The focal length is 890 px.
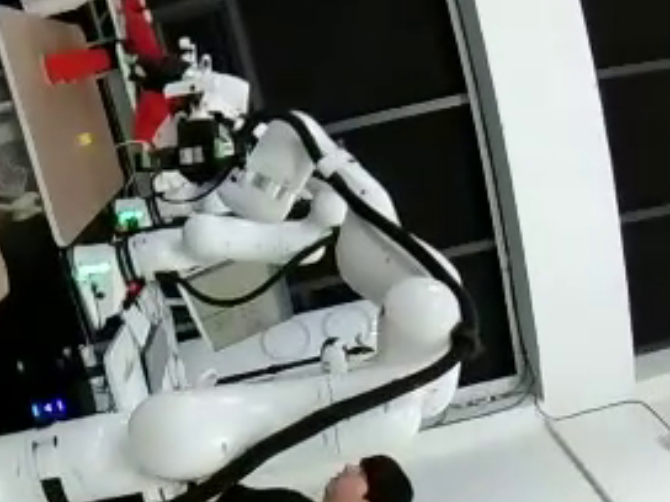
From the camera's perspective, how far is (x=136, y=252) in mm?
2205

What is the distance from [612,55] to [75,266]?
3178mm

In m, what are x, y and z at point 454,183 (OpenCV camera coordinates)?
(0.620, -0.357, 4.608)

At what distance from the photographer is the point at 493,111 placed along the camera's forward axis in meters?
4.325

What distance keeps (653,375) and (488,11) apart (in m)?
2.121

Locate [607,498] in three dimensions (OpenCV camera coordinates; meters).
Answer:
(1.240, 1.054, 3.768)

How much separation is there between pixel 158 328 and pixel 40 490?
186.4 centimetres

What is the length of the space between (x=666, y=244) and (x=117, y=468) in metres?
4.128

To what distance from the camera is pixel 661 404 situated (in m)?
4.393

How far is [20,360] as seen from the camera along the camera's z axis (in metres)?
2.180

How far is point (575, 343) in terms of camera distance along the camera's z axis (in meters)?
4.632

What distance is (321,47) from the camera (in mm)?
4387

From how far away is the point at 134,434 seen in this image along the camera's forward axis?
3.472ft

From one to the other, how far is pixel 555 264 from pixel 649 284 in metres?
0.605

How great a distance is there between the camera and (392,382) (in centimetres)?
113.2

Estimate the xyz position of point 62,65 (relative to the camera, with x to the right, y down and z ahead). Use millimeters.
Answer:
(-725, -526, 2342)

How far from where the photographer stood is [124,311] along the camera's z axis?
2.464m

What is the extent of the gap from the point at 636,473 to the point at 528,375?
99.7cm
